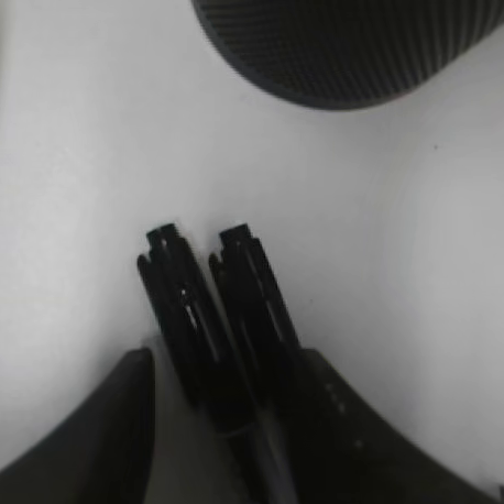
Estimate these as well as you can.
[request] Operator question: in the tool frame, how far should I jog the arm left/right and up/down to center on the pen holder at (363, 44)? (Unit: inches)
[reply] right: 1.0 inches, up: 2.9 inches
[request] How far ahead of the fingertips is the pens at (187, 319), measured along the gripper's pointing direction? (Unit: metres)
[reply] approximately 0.008 metres
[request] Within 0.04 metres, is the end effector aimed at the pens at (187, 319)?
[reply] yep
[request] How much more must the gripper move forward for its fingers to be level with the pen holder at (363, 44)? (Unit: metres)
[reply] approximately 0.010 metres
